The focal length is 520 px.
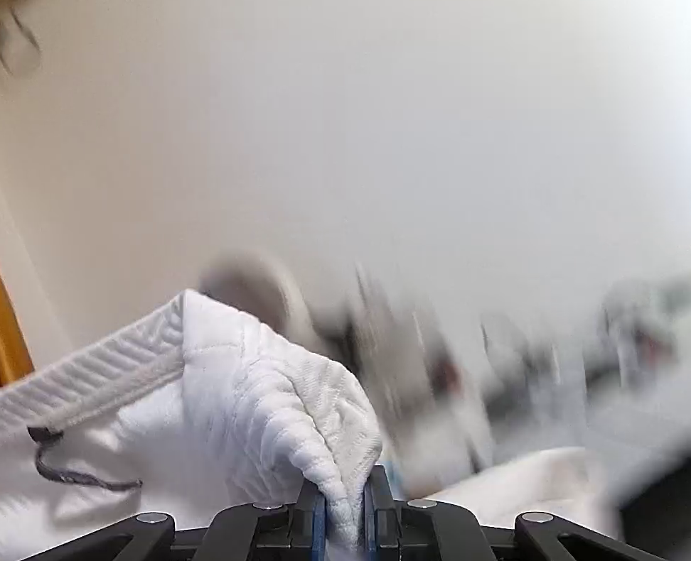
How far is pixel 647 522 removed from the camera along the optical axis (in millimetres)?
391

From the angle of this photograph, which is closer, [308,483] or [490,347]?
[308,483]

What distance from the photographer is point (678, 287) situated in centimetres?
89.7

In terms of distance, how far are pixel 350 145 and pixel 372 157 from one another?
0.046m

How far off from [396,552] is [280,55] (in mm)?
1035

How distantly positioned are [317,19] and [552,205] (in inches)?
23.12

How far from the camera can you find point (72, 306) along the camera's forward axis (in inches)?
40.31

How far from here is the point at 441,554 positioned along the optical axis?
0.074 metres

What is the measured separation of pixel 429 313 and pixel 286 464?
873 millimetres

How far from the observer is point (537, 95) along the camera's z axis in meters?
0.961

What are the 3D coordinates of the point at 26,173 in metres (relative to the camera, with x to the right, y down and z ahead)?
(-0.705, -0.261, 1.023)

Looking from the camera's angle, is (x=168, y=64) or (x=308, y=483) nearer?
(x=308, y=483)

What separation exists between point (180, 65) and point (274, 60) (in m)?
0.196

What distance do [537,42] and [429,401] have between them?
74.5 cm

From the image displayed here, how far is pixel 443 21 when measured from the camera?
0.967m

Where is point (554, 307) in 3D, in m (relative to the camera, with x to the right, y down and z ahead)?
(0.406, 0.045, 0.981)

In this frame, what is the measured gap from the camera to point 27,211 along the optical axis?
102.5 cm

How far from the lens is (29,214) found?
1024 millimetres

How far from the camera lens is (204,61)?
0.995 metres

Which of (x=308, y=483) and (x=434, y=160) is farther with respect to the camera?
(x=434, y=160)

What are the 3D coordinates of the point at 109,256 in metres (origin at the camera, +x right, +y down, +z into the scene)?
(-0.480, -0.059, 1.018)
